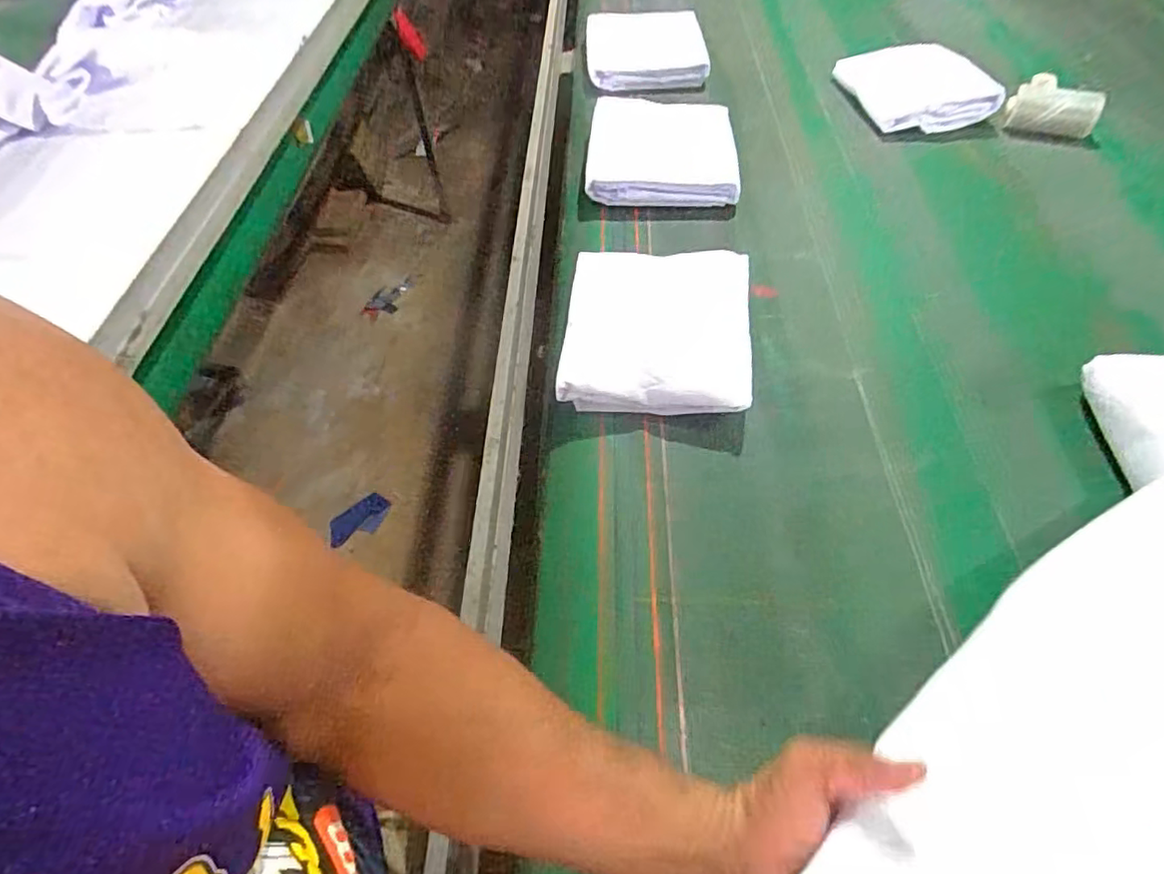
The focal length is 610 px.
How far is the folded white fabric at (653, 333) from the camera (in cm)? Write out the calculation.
Endpoints: (559, 355), (752, 355)
Real span: about 21.8 cm
Span in the image = 752 - 559 = 193 px
Distance = focal length * real span / span in the image = 610 * 21.8 / 193 = 68.9 cm
